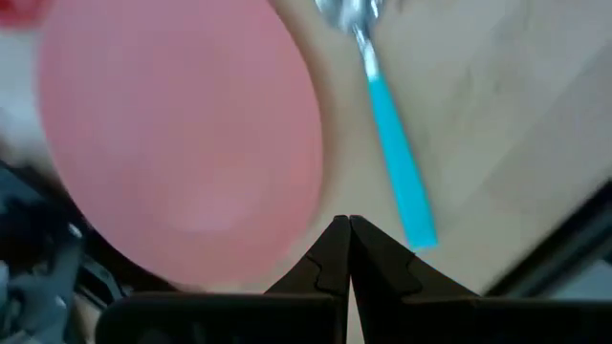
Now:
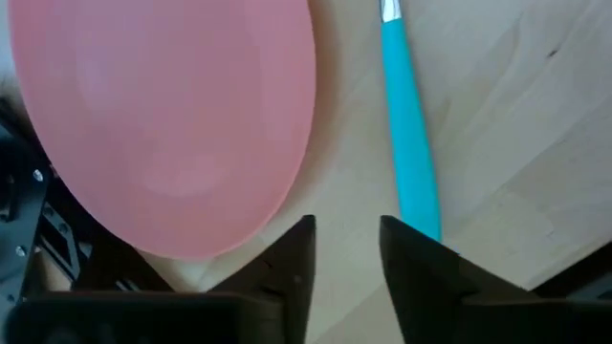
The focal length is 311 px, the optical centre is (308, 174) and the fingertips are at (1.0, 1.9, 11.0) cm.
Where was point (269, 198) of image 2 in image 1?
[291, 224]
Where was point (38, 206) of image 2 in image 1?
[75, 256]
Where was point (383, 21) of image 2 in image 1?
[368, 75]
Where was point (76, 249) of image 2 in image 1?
[120, 292]
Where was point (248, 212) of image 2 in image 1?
[273, 237]
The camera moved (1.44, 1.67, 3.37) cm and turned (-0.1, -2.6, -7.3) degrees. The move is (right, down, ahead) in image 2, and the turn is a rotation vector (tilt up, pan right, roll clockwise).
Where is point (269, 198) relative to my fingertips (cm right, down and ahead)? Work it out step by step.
In image 1: (291, 224)
Lens distortion: small
With the camera's turn undone = (291, 224) rotated by (0.1, 2.6, 7.3) degrees = (299, 222)
Disparity in x = 299 - 269 = 30 px
Pixels from centre = 299 - 308 = -9 px
Depth = (focal length * move right - pixels from centre * move ahead) / disparity = (311 * 1.44 - (-9) * 3.37) / 30 = (447.84 - (-30.33)) / 30 = 478.17 / 30 = 15.9 cm
Right of the camera = (x - centre x) * depth / focal length = (269 - 308) * 15.9 / 311 = -2.0 cm
Down from the camera = (y - centre y) * depth / focal length = (198 - 174) * 15.9 / 311 = 1.2 cm
Offset = (right, down, depth) - fingertips = (-2.0, 1.2, 15.9) - (1.0, 1.9, 11.0) = (-3.0, -0.7, 4.9) cm
Would the fingertips close on that exact spot? no
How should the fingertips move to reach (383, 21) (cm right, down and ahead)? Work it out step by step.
In image 1: (368, 75)
Lens distortion: small
With the camera's turn undone = (368, 75) rotated by (0.1, 2.6, 7.3) degrees = (395, 83)
Disparity in y = 83 - 21 = 62 px
Pixels from centre = 83 - 174 = -91 px
Depth = (focal length * move down - pixels from centre * move ahead) / disparity = (311 * 1.67 - (-91) * 3.37) / 62 = (519.37 - (-306.67)) / 62 = 826.04 / 62 = 13.3 cm
Right of the camera = (x - centre x) * depth / focal length = (383 - 308) * 13.3 / 311 = 3.2 cm
Down from the camera = (y - centre y) * depth / focal length = (21 - 174) * 13.3 / 311 = -6.5 cm
Offset = (right, down, depth) - fingertips = (3.2, -6.5, 13.3) - (1.0, 1.9, 11.0) = (2.2, -8.4, 2.3) cm
Would the fingertips close on that exact spot? no
